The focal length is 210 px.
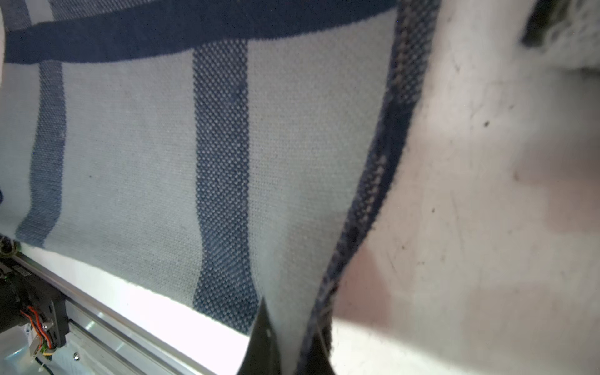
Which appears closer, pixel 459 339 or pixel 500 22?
pixel 500 22

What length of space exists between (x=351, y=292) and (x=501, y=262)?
2.39 inches

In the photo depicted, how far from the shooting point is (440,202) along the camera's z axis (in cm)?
8.4

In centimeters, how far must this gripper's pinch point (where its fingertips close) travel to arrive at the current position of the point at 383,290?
4.4

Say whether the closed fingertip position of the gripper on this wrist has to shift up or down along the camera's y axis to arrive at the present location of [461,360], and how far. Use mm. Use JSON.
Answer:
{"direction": "down", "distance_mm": 19}

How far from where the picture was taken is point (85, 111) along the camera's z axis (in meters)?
0.116

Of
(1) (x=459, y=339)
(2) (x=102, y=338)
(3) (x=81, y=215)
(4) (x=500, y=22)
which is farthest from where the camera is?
(2) (x=102, y=338)

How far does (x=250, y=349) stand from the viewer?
0.209 ft

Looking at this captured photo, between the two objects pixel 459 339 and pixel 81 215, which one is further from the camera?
pixel 81 215

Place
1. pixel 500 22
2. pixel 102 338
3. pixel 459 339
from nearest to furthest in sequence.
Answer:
1. pixel 500 22
2. pixel 459 339
3. pixel 102 338

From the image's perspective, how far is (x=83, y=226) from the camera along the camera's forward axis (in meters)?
0.128

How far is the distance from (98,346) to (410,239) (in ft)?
1.066

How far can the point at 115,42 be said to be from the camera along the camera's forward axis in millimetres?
101

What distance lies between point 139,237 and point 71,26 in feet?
0.366

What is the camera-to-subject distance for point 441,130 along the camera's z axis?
80 mm

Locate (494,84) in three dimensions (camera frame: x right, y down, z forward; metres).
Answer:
(0.070, -0.033, 0.072)

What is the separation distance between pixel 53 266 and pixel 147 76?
0.284 metres

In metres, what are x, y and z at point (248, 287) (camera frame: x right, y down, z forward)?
(-0.019, 0.042, 0.095)

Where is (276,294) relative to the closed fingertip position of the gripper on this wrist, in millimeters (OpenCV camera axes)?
(-6, -12, -15)

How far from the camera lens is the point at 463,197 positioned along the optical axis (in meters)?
0.081

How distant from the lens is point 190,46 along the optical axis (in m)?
0.085

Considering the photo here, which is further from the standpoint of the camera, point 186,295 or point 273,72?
point 186,295

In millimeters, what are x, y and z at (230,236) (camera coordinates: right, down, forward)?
(-27, 21, 93)

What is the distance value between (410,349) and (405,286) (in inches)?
1.17

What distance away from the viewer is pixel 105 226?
0.121 metres

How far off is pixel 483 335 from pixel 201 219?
128 millimetres

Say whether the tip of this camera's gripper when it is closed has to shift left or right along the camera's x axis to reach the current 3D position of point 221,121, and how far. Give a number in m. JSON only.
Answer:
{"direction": "left", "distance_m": 0.029}
